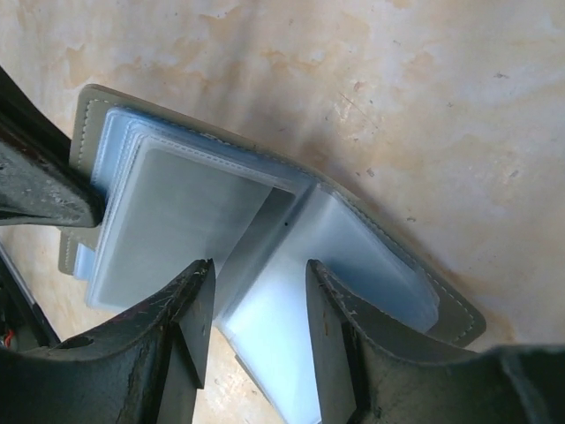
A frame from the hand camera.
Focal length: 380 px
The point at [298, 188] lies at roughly 14 cm from the camera.
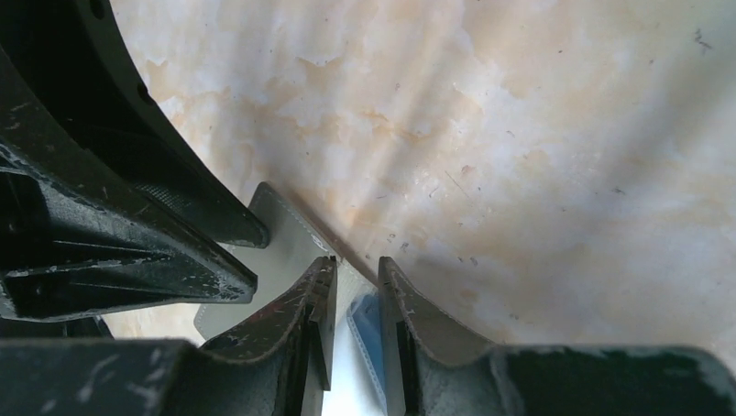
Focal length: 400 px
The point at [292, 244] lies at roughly 19 cm from the camera.
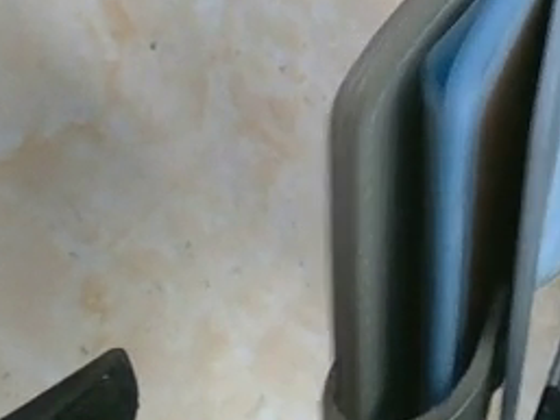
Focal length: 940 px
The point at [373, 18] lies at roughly 50 cm from the camera.
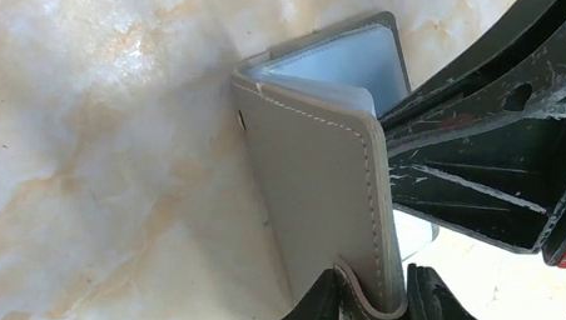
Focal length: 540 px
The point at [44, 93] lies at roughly 15 cm from the camera.
